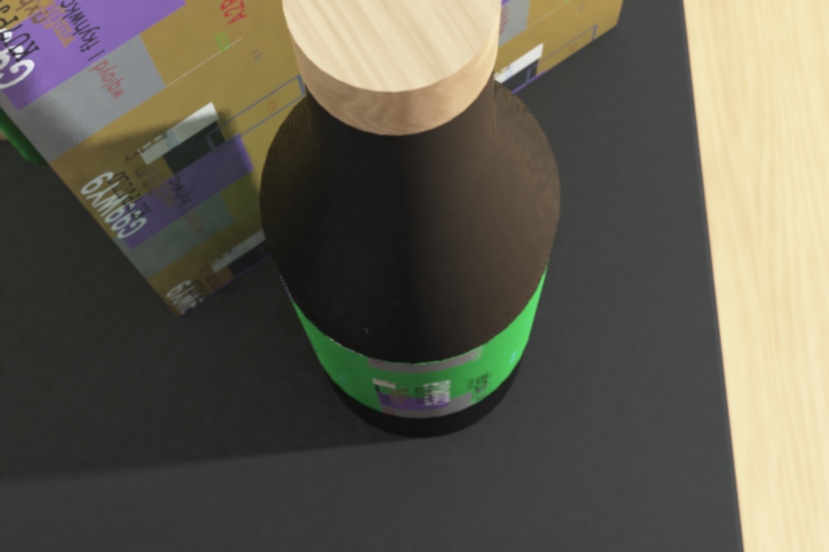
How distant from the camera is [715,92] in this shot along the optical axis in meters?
1.090

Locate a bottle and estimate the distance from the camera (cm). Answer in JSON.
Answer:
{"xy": [409, 209], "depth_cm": 24.0}

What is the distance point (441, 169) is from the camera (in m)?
0.226

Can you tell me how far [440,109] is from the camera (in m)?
0.201

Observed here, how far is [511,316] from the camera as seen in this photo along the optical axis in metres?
0.293

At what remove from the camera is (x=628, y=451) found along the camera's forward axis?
408 millimetres

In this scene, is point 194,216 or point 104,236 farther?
point 104,236

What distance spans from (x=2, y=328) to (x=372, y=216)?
0.697 feet

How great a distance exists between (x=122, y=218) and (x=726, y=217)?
0.794 meters

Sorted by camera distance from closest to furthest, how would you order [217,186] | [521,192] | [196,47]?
[521,192]
[196,47]
[217,186]

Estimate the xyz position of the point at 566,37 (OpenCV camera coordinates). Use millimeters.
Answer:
(45, -70, 421)

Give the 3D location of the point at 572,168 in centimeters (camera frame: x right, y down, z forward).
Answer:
(4.7, -3.2, 43.0)

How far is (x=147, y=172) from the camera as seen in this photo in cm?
31.8

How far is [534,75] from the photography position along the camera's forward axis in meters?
0.433

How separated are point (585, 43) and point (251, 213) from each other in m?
0.123

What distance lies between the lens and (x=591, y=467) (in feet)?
1.337

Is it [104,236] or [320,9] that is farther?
[104,236]

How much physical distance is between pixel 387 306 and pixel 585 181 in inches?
6.88
